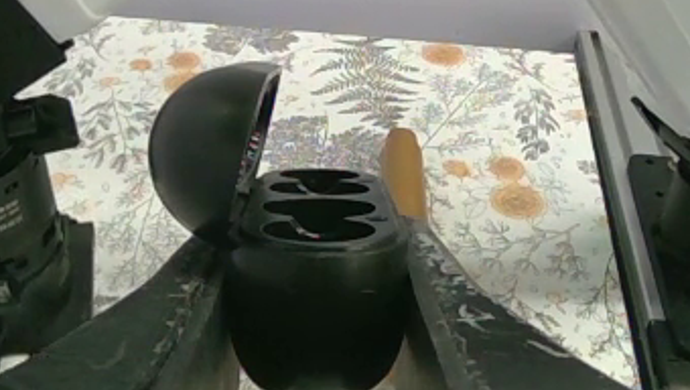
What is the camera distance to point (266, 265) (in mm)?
110

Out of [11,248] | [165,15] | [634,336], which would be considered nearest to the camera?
[11,248]

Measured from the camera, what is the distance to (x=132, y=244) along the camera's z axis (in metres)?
0.597

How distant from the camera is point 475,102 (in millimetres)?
749

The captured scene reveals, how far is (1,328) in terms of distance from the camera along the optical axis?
389 mm

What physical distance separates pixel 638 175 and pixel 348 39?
1.008 ft

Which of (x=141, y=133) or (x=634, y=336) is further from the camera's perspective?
(x=141, y=133)

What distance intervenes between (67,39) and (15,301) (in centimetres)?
13.5

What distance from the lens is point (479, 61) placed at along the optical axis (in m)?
0.802

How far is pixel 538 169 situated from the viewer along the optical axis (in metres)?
0.679

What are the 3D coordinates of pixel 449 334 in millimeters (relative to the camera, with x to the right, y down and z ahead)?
(11, 14, 94)

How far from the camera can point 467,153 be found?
27.24 inches

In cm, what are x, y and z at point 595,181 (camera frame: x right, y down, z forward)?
(19.0, -1.1, 66.9)

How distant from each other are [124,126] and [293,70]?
0.537 ft

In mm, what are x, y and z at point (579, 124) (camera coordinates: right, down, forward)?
(195, -59, 728)

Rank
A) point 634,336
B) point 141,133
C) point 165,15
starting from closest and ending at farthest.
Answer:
point 634,336
point 141,133
point 165,15

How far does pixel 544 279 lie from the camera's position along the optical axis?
58.6 centimetres

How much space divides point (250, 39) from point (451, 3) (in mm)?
199

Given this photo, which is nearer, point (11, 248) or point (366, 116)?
point (11, 248)

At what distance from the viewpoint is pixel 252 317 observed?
11.2cm

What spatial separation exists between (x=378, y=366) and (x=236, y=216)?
2.7 centimetres

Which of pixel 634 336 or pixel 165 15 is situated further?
pixel 165 15

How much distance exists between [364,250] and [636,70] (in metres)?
0.372
